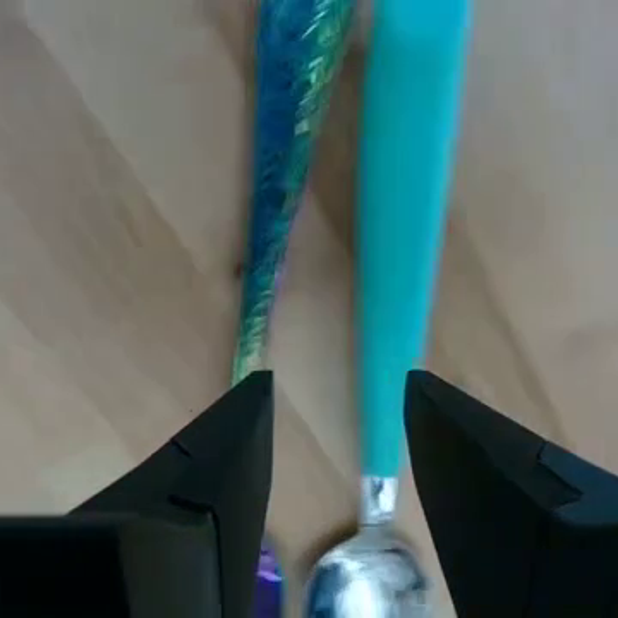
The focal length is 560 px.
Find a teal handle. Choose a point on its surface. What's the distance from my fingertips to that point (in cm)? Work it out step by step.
Where the fingertips would meet: pixel (354, 403), depth ≈ 10.9 cm
Teal handle: pixel (423, 26), depth ≈ 10.5 cm
Forward = object depth - fingertip depth = 10.5 - 10.9 = -0.4 cm
Right of the fingertips ≈ 1.3 cm
Down from the fingertips ≈ -7.2 cm
Total distance = sqrt(forward^2 + right^2 + down^2) = sqrt((-0.4)^2 + 1.3^2 + (-7.2)^2) = 7.3 cm
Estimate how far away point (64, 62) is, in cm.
11.8
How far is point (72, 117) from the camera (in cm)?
12.1
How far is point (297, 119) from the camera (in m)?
0.118
